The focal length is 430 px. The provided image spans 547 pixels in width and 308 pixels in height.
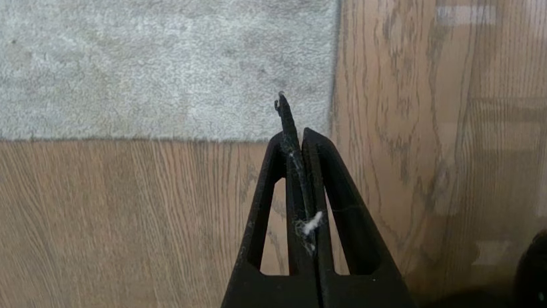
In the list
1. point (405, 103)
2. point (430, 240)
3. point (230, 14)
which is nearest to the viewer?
point (230, 14)

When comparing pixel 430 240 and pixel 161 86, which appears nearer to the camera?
pixel 161 86

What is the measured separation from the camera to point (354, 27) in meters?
0.45

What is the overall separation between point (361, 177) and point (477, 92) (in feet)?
0.51

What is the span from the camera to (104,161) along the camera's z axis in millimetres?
510

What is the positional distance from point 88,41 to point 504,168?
18.98 inches

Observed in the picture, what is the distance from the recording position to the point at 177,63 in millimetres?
451

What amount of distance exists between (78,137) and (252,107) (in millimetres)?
206

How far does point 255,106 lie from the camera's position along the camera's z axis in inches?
18.06

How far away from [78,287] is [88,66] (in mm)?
314

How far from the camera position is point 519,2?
43.7 cm

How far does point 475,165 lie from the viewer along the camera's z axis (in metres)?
0.51

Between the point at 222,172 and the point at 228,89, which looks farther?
the point at 222,172

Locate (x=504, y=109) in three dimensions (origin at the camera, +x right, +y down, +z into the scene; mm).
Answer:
(252, -48, 480)

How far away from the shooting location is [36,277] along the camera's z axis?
1.903ft

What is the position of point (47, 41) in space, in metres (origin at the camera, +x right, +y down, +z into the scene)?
(-0.236, -0.118, 0.449)

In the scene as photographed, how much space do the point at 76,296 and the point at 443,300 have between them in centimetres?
50.2

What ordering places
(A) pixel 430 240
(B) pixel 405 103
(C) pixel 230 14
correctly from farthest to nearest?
(A) pixel 430 240
(B) pixel 405 103
(C) pixel 230 14

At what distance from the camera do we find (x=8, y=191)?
53.0 centimetres

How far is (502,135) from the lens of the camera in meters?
0.49

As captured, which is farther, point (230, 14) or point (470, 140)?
point (470, 140)

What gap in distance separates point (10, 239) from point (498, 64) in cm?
62.5

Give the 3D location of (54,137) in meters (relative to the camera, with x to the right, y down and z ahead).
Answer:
(-0.252, -0.019, 0.493)
